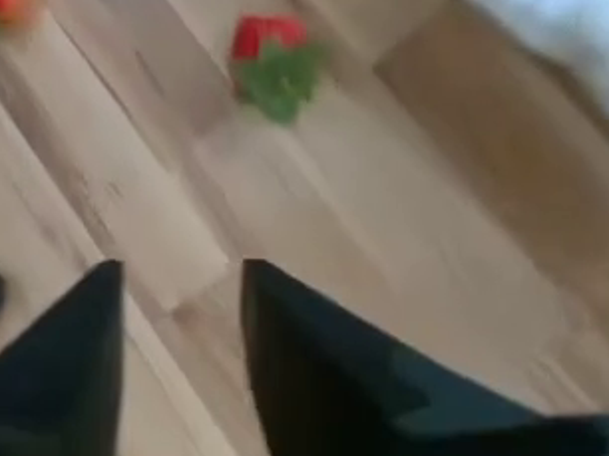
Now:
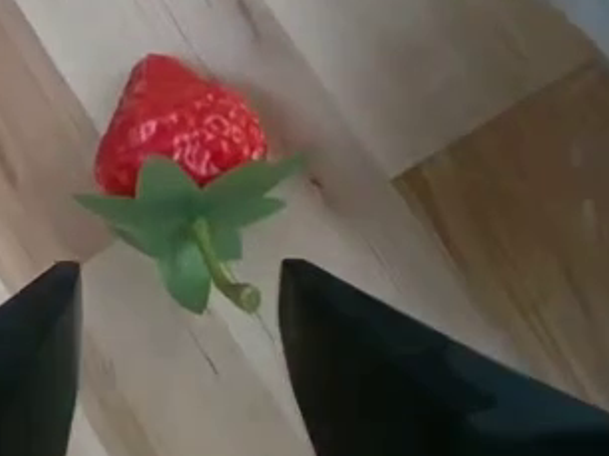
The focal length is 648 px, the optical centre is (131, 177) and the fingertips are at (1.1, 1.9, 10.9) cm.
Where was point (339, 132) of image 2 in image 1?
[341, 46]
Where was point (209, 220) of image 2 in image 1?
[289, 77]
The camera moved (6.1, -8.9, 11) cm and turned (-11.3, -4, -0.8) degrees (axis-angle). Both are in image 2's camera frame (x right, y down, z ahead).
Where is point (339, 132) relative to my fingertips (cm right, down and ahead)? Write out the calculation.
Same point in image 1: (341, 46)
Lens distortion: small
With the camera's turn undone = (341, 46) rotated by (11.3, 4, 0.8) degrees = (411, -96)
Shift in y = -96 - 132 = -228 px
Pixels from centre = -96 - 177 = -273 px
Depth = (focal length * move down - pixels from centre * move ahead) / shift = (648 * (-8.9) - (-273) * 11) / (-228) = (-5767.2 - (-3003)) / (-228) = -2764.2 / (-228) = 12.1 cm
Right of the camera = (x - centre x) * depth / focal length = (339 - 131) * 12.1 / 648 = 3.9 cm
Down from the camera = (y - centre y) * depth / focal length = (132 - 177) * 12.1 / 648 = -0.8 cm
Offset = (right, down, depth) - fingertips = (3.9, -0.8, 12.1) - (1.1, 1.9, 10.9) = (2.8, -2.7, 1.2) cm
Would closing now pinch that exact spot? no
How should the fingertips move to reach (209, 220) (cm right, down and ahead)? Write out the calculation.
Same point in image 1: (289, 77)
Lens distortion: small
With the camera's turn undone = (289, 77) rotated by (11.3, 4, 0.8) degrees = (350, -61)
Shift in y = -61 - 220 = -281 px
Pixels from centre = -61 - 177 = -238 px
Depth = (focal length * move down - pixels from centre * move ahead) / shift = (648 * (-8.9) - (-238) * 11) / (-281) = (-5767.2 - (-2618)) / (-281) = -3149.2 / (-281) = 11.2 cm
Right of the camera = (x - centre x) * depth / focal length = (209 - 131) * 11.2 / 648 = 1.3 cm
Down from the camera = (y - centre y) * depth / focal length = (220 - 177) * 11.2 / 648 = 0.7 cm
Offset = (right, down, depth) - fingertips = (1.3, 0.7, 11.2) - (1.1, 1.9, 10.9) = (0.2, -1.2, 0.3) cm
Would closing now pinch that exact spot? maybe
